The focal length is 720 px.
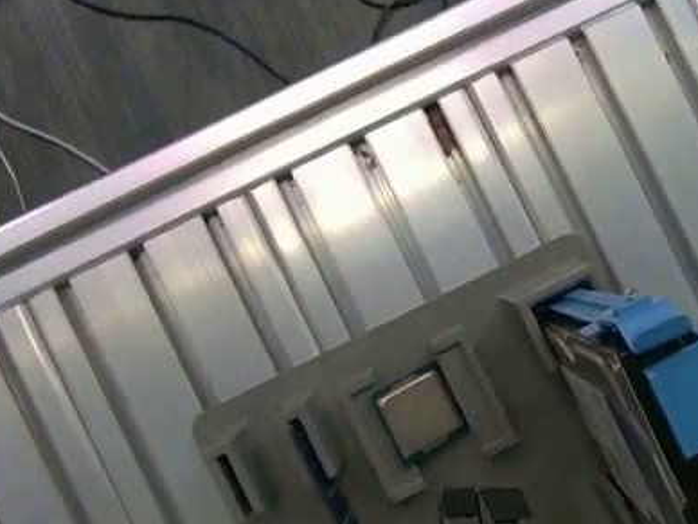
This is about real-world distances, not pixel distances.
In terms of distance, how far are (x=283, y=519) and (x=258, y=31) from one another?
3.322 ft

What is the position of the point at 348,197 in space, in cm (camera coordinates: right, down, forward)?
(0.0, -3.2, 35.0)

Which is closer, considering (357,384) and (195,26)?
(357,384)

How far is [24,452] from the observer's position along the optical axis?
36.5 centimetres

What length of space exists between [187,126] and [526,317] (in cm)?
102.0

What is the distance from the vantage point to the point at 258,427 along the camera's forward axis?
0.34 meters

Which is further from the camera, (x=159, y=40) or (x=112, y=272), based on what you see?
(x=159, y=40)

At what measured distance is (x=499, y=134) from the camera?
1.122ft

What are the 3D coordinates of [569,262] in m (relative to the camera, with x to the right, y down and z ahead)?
(0.104, 0.000, 0.329)

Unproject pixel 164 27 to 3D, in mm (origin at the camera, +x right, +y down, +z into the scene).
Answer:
(-306, -392, 1226)

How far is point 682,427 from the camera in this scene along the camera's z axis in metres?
0.18

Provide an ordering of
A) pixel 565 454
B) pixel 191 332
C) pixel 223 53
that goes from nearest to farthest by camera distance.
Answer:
pixel 565 454 < pixel 191 332 < pixel 223 53

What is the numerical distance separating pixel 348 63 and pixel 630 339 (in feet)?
0.72

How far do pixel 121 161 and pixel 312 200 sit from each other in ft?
3.16

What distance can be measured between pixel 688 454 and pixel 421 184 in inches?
7.75

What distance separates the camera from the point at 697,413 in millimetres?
179

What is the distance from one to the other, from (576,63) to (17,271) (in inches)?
11.46

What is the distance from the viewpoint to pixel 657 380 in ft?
0.59

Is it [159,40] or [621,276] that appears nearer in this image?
[621,276]

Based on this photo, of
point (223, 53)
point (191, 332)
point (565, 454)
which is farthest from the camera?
point (223, 53)

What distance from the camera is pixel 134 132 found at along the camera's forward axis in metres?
1.23

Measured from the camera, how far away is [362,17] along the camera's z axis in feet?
3.92

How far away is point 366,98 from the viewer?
1.176ft
